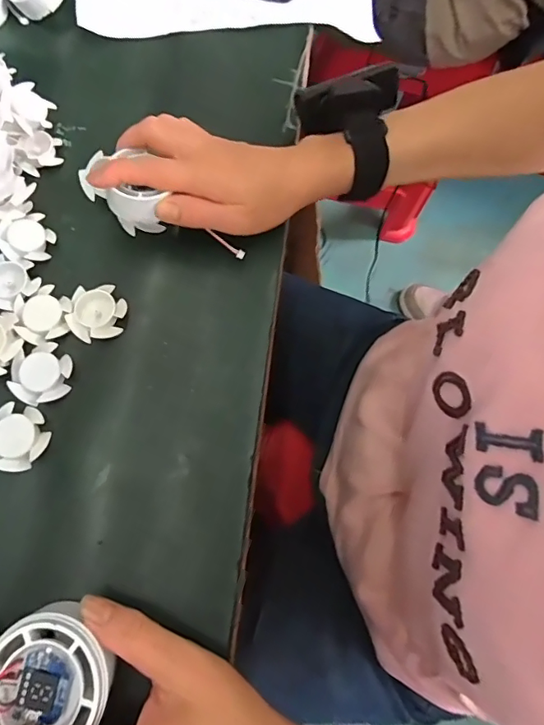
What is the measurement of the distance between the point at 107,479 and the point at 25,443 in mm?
56

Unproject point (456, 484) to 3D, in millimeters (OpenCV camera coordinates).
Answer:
(77, 53, 249)

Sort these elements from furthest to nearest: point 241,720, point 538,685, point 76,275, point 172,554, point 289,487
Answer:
point 289,487
point 76,275
point 172,554
point 241,720
point 538,685

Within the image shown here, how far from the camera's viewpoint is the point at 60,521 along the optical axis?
0.940 ft

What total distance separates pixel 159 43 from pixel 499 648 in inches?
18.63

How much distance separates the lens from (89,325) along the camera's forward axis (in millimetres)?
319

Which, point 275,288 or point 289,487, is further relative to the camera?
point 289,487

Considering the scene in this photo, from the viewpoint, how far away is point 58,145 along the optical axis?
1.158 ft

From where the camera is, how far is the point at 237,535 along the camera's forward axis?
12.01 inches

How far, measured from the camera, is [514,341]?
225mm

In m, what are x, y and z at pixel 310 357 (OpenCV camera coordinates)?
(0.030, -0.010, 0.566)

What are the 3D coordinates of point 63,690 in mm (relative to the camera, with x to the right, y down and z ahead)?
(-99, 148, 220)

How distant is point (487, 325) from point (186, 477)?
18.7cm

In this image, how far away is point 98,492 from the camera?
29.7cm

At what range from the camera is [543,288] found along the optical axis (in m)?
0.217

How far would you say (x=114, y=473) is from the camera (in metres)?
0.302

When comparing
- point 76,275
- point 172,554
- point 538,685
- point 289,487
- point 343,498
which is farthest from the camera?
point 289,487

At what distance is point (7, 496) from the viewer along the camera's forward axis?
0.283 meters

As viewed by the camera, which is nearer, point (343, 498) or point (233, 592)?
point (233, 592)

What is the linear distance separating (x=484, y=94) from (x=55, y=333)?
0.336 m

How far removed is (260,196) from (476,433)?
196 millimetres

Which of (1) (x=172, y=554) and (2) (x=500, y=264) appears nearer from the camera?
(2) (x=500, y=264)

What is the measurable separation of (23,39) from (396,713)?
2.253 feet
